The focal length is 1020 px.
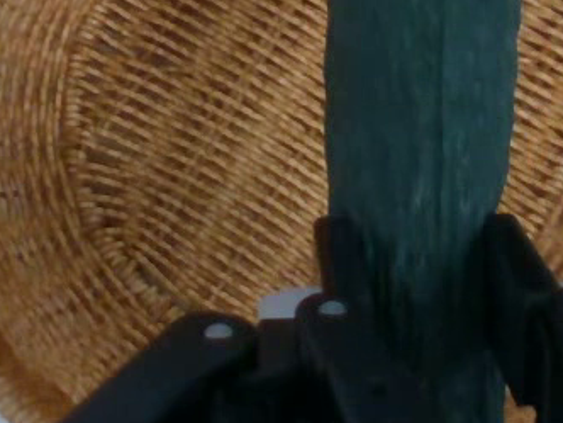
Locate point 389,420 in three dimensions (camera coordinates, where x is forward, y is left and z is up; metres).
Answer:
(0.117, -0.012, -0.023)

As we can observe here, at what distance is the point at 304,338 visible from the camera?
0.142 metres

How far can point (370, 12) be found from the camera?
18.6cm

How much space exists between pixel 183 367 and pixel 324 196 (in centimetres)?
22.1

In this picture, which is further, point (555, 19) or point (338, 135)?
point (555, 19)

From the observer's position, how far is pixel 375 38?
185mm

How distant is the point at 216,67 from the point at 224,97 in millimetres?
12

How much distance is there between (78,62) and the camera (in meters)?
0.361

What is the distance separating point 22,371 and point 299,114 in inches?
4.99

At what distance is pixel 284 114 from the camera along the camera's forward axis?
360 mm

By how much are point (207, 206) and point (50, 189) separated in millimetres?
55

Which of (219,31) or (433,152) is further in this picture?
(219,31)

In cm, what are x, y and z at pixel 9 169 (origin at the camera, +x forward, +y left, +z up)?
(35.0, 9.3, 1.5)

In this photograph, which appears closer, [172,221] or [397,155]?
[397,155]

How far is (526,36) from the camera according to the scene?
365 millimetres

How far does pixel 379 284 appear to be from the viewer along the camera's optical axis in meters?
0.188

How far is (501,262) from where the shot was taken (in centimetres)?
17.6

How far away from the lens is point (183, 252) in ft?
1.155

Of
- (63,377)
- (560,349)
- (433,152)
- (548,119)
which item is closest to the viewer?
(560,349)

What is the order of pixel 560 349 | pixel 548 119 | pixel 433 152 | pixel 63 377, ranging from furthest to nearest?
pixel 548 119 → pixel 63 377 → pixel 433 152 → pixel 560 349

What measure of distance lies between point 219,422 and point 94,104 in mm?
234

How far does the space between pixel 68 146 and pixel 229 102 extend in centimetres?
5.9

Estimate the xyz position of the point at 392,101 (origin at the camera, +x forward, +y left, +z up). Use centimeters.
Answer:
(18.5, -2.0, 2.0)
